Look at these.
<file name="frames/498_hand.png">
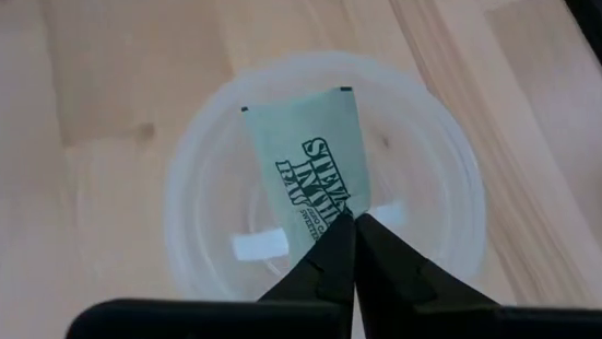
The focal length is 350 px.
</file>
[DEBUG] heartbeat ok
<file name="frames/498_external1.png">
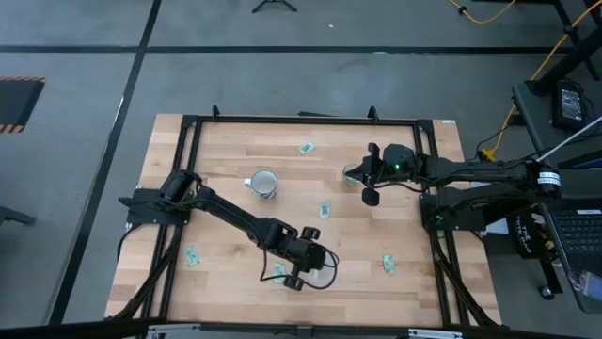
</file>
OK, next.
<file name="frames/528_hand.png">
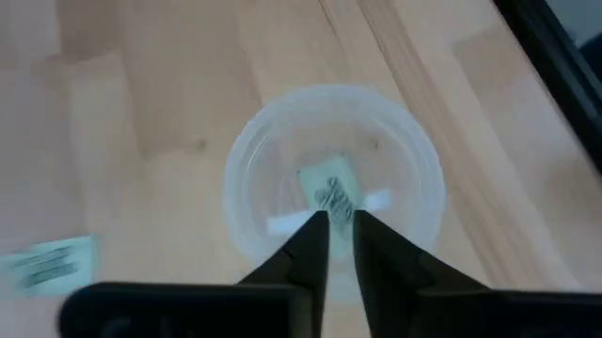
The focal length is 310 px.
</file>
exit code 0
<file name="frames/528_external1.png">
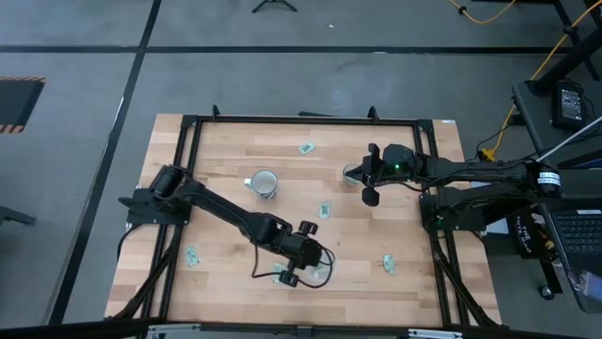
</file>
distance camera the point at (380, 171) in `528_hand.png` 7.3 in.
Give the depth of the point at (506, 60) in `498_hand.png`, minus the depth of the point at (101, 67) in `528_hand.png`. -2.0 in.
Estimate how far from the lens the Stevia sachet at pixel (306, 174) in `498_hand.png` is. 4.0 in.
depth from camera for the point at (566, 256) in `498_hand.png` 6.0 in.
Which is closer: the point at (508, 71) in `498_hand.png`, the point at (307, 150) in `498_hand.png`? The point at (307, 150) in `498_hand.png`.
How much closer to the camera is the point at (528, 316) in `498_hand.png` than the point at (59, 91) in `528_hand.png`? 7.5 in.
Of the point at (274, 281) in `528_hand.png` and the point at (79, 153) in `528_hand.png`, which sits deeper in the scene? The point at (79, 153) in `528_hand.png`.
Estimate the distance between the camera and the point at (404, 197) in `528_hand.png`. 7.2 in.
